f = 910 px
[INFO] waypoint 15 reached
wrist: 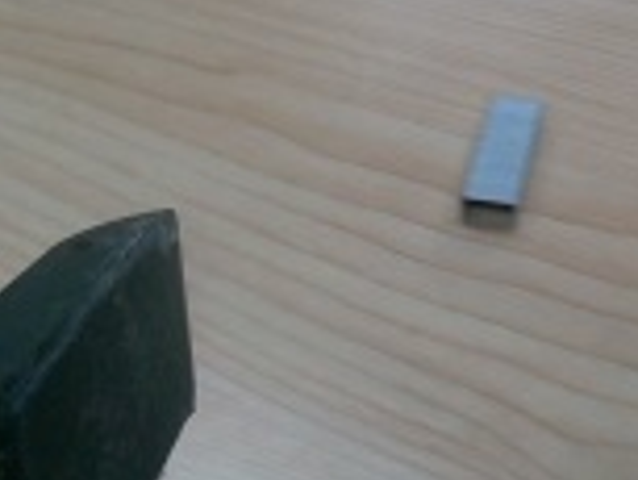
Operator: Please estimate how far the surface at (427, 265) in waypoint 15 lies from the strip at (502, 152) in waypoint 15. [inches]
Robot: 1.3 inches
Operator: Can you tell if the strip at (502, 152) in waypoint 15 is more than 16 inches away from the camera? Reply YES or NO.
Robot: NO
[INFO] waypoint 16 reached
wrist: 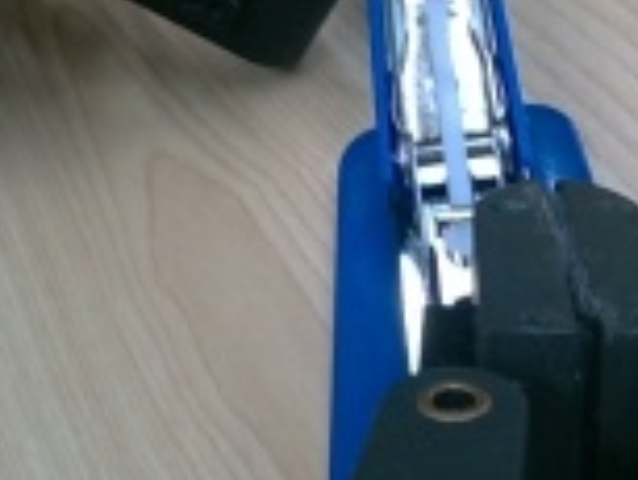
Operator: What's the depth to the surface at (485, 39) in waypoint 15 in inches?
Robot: 9.8 inches
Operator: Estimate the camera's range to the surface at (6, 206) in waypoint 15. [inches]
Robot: 9.0 inches
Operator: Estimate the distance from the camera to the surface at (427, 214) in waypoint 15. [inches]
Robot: 8.1 inches
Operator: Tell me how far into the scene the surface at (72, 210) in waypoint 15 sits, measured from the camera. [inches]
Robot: 8.9 inches
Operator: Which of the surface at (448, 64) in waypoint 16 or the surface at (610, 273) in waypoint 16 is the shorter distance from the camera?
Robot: the surface at (610, 273) in waypoint 16
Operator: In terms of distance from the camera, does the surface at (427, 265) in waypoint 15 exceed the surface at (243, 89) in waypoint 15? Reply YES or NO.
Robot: NO
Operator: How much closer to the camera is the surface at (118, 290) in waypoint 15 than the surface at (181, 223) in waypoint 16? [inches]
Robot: 4.4 inches
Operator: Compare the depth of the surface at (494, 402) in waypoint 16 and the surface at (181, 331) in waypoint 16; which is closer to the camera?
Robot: the surface at (494, 402) in waypoint 16
